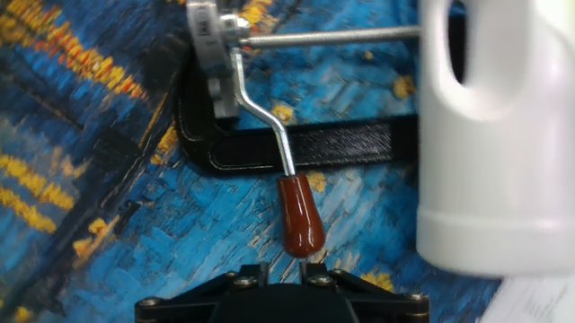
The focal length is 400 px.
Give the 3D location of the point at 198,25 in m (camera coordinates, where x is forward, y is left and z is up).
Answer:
(0.322, 0.073, 0.104)

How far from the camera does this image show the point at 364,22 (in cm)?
42.2

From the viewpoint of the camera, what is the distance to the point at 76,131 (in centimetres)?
40.2

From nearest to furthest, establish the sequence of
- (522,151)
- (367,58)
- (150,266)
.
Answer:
(522,151) → (150,266) → (367,58)

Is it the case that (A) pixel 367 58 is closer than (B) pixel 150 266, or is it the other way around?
(B) pixel 150 266

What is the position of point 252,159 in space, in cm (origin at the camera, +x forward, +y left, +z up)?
(39.4, 3.6, -0.2)

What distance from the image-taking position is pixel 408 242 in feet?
1.305

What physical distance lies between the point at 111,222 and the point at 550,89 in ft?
1.299

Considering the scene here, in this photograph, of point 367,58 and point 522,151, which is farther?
point 367,58

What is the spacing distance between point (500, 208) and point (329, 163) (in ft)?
0.501

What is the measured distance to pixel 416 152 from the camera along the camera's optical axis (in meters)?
0.398

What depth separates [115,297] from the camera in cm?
38.7

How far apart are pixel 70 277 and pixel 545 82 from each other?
1.457 ft

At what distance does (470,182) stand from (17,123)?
0.421 m

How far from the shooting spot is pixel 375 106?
41.4cm

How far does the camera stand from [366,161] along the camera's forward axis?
39.7cm

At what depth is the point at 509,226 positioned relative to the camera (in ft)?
1.009
